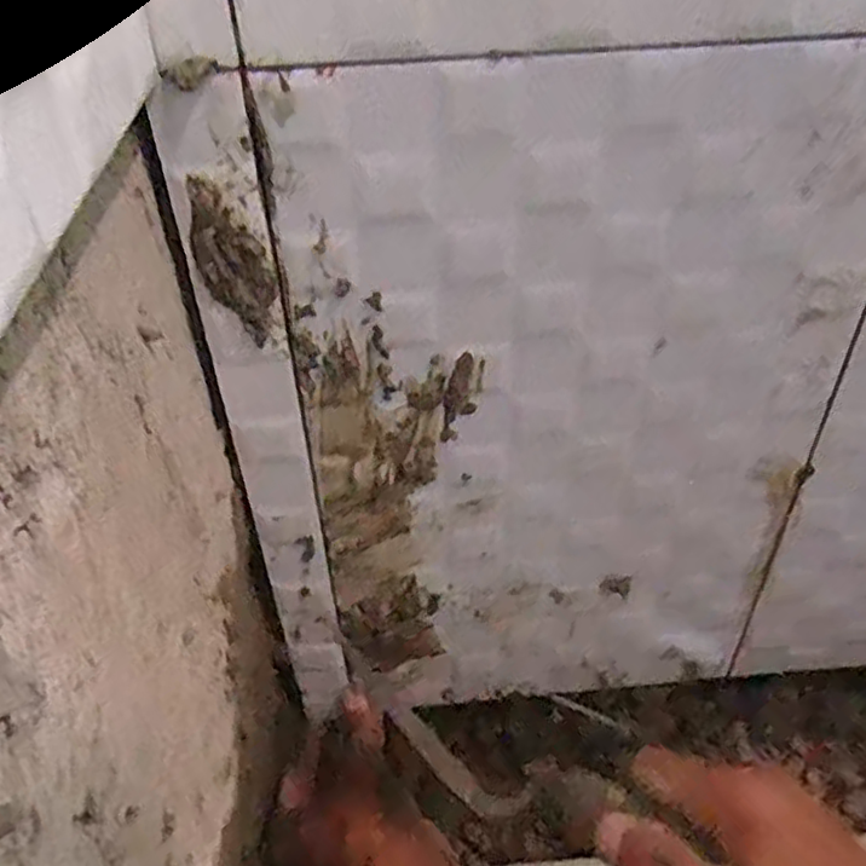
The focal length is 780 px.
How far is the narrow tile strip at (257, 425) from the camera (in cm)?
37.5
